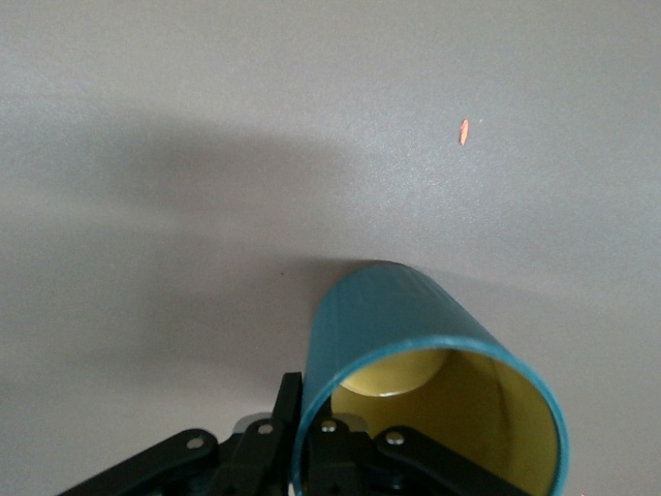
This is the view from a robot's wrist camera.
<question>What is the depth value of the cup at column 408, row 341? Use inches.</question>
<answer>4</answer>
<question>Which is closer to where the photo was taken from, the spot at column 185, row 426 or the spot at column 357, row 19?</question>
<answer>spot at column 357, row 19</answer>
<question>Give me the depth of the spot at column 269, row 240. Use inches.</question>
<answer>8</answer>
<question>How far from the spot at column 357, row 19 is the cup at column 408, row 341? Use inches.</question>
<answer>6</answer>
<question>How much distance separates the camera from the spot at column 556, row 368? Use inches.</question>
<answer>9</answer>
